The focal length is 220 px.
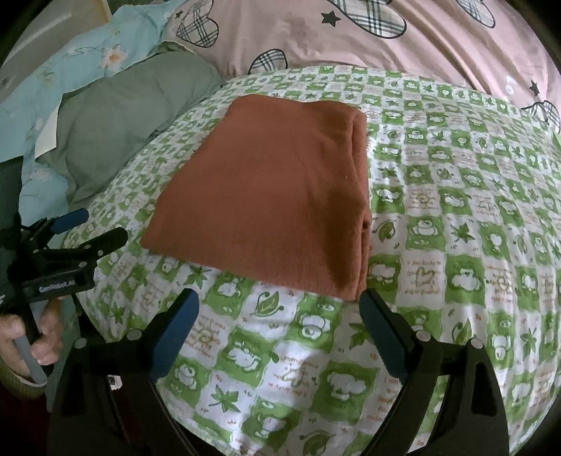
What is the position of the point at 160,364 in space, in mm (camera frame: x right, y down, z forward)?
(-46, 52, 63)

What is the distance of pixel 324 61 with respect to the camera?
0.409m

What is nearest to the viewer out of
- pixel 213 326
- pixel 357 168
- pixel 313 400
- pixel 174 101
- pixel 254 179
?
pixel 313 400

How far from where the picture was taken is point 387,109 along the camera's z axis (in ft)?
0.994

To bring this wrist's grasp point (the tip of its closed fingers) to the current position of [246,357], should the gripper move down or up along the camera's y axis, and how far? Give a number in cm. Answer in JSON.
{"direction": "down", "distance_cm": 6.1}

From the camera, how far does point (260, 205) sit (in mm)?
195

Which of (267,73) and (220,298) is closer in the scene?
(220,298)

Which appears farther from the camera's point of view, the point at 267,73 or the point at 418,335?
the point at 267,73

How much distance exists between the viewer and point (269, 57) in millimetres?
453

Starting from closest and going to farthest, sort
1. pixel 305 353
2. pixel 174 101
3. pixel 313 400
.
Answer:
pixel 313 400 → pixel 305 353 → pixel 174 101

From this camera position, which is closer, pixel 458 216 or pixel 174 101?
pixel 458 216

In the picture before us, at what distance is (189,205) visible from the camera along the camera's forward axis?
0.698ft

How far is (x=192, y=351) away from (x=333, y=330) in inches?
4.66

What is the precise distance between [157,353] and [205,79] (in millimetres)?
693

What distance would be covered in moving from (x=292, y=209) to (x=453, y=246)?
15.2 cm

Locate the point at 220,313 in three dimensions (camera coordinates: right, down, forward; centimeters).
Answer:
(-4.9, 7.0, 17.2)

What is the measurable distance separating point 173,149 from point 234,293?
359 mm

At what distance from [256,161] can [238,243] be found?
9.9 centimetres

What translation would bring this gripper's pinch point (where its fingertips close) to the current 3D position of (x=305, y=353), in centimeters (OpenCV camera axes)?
(1.9, 5.6, 1.6)

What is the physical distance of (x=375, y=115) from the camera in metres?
0.303

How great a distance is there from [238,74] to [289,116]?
16.39 inches

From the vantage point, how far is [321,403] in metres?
0.115

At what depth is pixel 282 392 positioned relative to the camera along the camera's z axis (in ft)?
0.424

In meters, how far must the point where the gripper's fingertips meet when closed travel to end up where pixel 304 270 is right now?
0.038

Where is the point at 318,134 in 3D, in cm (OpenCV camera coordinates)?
(4.9, -11.7, 24.0)

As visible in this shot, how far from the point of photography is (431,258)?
5.83 inches

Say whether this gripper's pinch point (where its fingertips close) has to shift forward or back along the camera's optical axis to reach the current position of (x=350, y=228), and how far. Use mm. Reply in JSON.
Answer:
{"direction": "forward", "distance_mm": 27}
